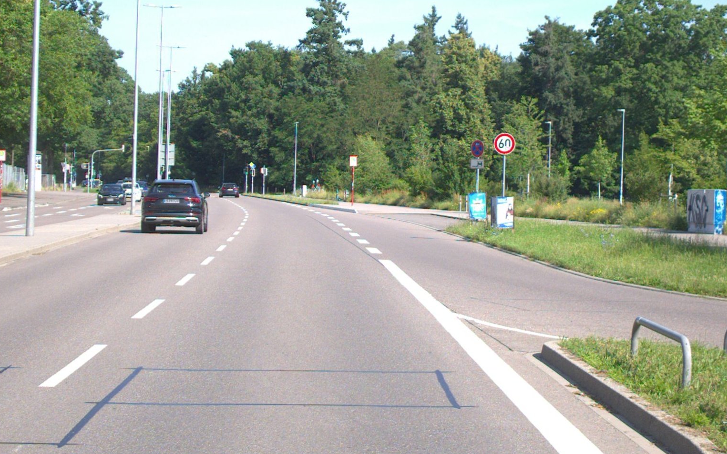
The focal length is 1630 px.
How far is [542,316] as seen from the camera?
19.2 m

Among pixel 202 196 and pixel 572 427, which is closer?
pixel 572 427

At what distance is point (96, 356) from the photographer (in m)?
14.1

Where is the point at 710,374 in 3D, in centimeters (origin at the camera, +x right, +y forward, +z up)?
(251, 1186, -106)

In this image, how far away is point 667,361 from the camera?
12696mm

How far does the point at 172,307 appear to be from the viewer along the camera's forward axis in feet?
63.8

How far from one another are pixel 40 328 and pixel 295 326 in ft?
8.70

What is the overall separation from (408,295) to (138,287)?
3920 mm

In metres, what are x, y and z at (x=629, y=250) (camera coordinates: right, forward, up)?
(5.56, 34.29, -0.49)

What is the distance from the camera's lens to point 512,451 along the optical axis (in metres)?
9.45

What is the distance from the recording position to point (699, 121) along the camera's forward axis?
188 feet

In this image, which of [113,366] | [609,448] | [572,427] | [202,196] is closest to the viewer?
[609,448]

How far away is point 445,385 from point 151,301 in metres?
8.18

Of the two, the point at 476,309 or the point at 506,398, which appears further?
the point at 476,309

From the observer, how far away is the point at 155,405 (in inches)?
439

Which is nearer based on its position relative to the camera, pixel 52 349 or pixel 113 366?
pixel 113 366

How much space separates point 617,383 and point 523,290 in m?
12.6

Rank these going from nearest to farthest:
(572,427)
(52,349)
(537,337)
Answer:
1. (572,427)
2. (52,349)
3. (537,337)

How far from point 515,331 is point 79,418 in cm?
735

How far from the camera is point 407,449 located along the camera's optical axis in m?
9.62

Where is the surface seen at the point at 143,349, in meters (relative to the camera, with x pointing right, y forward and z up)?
(-1.98, 14.64, -1.10)

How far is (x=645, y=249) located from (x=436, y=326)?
15872 mm

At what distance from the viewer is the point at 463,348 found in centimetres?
1531
